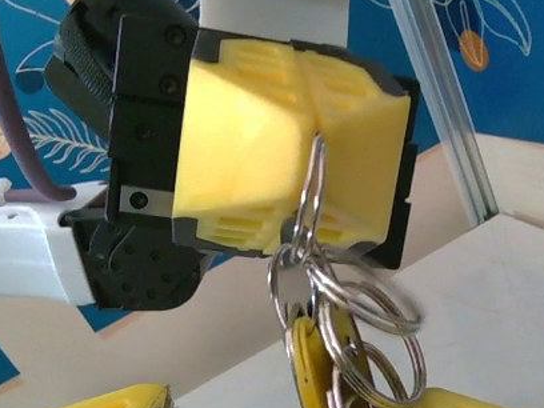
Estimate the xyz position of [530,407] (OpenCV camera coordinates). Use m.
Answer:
(0.247, 0.194, 0.485)

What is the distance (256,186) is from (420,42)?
0.77m

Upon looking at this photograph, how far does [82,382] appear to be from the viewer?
801 mm

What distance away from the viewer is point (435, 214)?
0.89 m

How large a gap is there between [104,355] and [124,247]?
23.96 inches

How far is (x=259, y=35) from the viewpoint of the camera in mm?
172

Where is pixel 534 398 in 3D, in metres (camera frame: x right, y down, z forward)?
(0.255, 0.188, 0.493)

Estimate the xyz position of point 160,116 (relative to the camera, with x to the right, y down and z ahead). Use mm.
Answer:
(-36, -28, 170)

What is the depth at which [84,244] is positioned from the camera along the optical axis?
27.2cm

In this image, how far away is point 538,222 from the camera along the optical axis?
0.77 m

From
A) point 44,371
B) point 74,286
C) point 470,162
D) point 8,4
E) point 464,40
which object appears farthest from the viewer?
point 470,162

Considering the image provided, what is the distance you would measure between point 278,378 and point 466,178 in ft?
1.48

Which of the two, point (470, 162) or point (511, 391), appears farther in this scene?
point (470, 162)

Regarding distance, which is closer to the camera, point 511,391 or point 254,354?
point 511,391

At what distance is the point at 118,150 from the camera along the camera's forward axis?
0.564 ft

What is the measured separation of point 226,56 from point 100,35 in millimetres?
125

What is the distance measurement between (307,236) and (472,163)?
82.6 cm

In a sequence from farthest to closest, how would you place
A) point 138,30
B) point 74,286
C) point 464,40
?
point 464,40, point 74,286, point 138,30

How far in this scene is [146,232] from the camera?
0.26 meters

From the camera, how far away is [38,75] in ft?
2.31

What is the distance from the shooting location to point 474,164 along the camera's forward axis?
0.85m

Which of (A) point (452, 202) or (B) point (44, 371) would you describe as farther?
(A) point (452, 202)

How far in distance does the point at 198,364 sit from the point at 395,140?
0.79m
